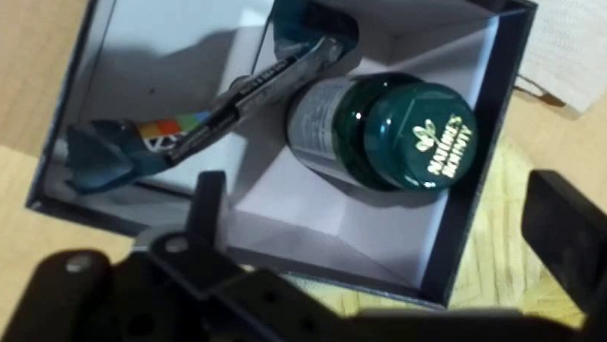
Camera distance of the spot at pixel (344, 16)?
278 mm
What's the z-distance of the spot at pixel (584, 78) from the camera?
334 mm
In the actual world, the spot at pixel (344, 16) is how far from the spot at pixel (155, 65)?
98 mm
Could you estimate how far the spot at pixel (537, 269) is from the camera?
337 mm
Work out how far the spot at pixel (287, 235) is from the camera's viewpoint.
262 mm
